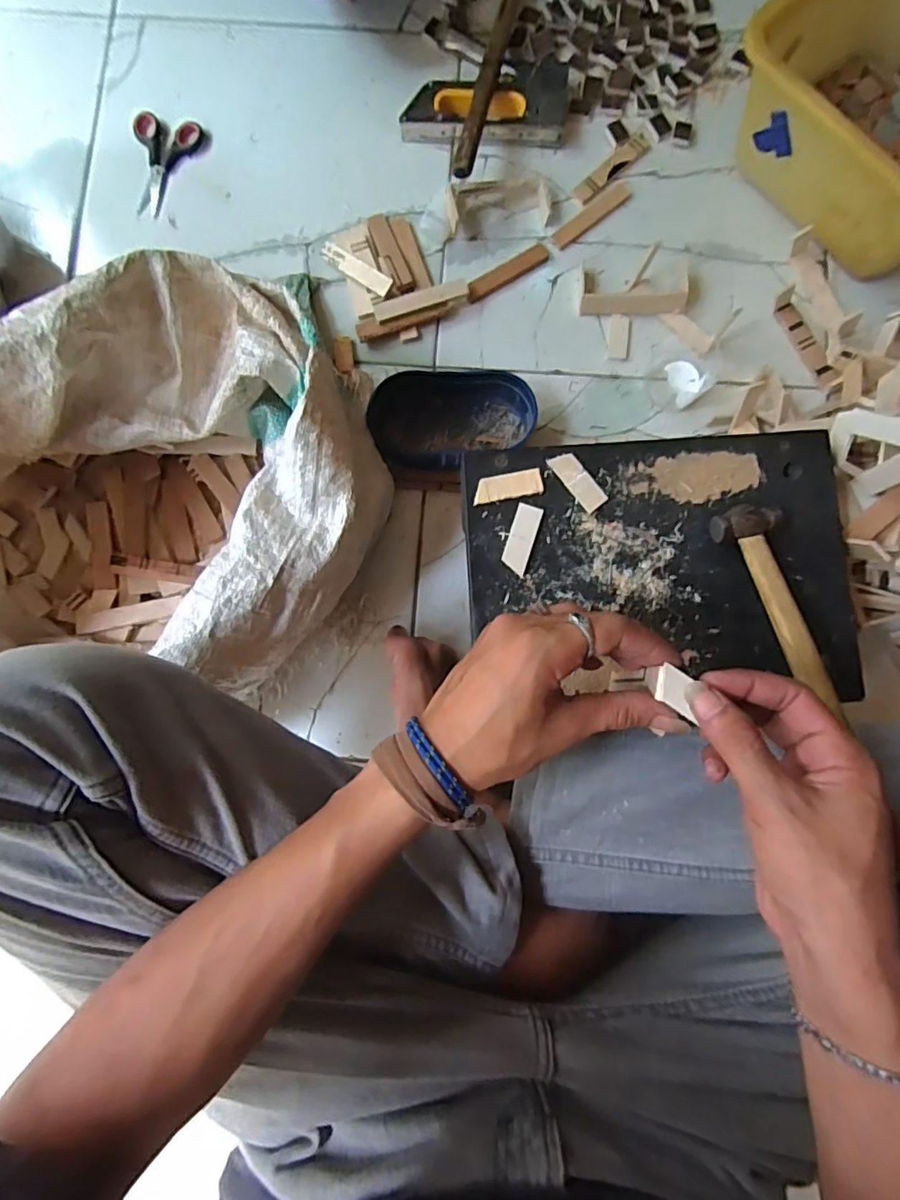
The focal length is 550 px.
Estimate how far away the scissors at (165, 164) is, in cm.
60.5
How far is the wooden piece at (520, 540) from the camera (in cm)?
41.3
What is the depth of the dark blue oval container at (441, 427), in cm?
54.4
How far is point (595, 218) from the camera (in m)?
0.585
